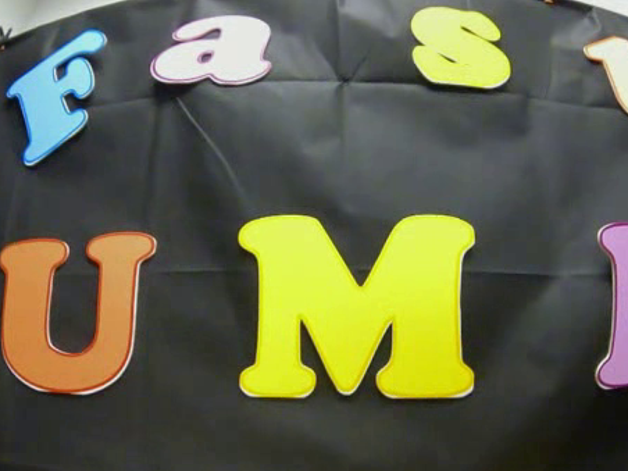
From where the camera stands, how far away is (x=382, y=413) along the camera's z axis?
390 millimetres

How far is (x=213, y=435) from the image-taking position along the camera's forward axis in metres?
0.380

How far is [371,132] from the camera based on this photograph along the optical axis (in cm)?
47.9

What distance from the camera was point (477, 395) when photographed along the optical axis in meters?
0.395

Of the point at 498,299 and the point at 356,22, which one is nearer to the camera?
the point at 498,299

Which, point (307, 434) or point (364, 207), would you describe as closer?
point (307, 434)

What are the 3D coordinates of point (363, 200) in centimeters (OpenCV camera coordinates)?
(5.0, -4.2, 46.0)

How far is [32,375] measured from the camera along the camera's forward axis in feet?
1.258

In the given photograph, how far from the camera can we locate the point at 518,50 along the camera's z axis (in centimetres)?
52.7

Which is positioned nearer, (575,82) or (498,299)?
(498,299)

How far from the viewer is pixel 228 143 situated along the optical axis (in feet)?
1.596

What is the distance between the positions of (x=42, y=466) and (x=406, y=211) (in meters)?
0.498

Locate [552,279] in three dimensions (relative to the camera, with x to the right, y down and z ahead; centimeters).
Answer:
(25.3, 3.9, 42.7)

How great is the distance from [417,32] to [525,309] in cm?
40.7

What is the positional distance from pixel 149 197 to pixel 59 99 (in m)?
0.229

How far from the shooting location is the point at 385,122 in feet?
1.587

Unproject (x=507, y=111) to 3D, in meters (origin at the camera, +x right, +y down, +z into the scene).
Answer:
(0.227, -0.183, 0.488)

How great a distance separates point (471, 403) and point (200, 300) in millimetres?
295

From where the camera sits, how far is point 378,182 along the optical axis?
0.466 meters

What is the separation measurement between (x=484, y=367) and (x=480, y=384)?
2.0 centimetres

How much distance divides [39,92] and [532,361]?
27.74 inches
